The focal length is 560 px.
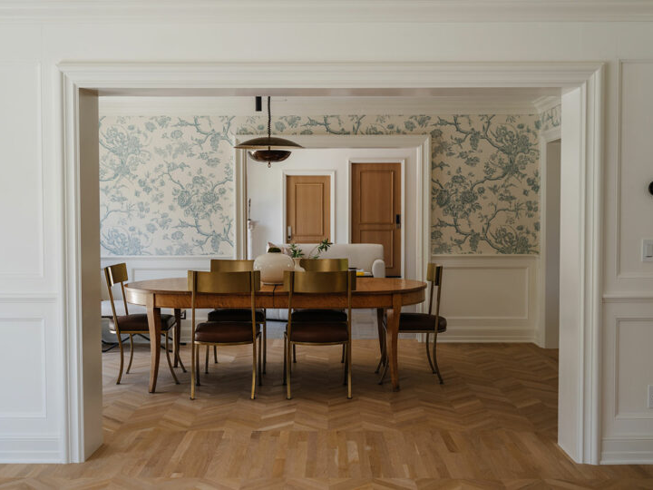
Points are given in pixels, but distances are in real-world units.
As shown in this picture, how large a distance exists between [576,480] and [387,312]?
71.3 inches

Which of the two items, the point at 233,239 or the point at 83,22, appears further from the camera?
the point at 233,239

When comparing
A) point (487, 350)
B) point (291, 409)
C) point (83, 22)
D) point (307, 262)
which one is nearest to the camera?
point (83, 22)

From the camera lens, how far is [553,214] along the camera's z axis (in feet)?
19.1

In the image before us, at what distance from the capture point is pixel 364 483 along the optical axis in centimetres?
271

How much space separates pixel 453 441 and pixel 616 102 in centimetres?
206

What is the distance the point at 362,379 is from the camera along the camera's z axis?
4538mm

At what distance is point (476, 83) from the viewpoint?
296 centimetres

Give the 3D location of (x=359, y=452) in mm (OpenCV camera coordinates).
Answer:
(182, 1141, 3076)

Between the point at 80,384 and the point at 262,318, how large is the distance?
165 cm

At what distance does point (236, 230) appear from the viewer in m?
6.06

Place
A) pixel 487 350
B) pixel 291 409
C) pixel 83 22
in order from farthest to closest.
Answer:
pixel 487 350 → pixel 291 409 → pixel 83 22

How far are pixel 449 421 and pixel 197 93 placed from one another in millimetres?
2522

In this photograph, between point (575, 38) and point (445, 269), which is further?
point (445, 269)

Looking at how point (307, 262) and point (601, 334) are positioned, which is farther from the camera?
point (307, 262)

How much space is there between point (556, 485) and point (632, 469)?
52cm

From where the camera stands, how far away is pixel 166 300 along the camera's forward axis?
159 inches

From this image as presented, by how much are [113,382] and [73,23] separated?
2.77 meters

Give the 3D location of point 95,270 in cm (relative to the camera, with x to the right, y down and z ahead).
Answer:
(-130, 15, 313)

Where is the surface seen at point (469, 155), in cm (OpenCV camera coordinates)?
(152, -95, 596)

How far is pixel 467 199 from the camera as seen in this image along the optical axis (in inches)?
235

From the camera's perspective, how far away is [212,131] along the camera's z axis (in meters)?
6.03

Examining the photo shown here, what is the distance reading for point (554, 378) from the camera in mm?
4616
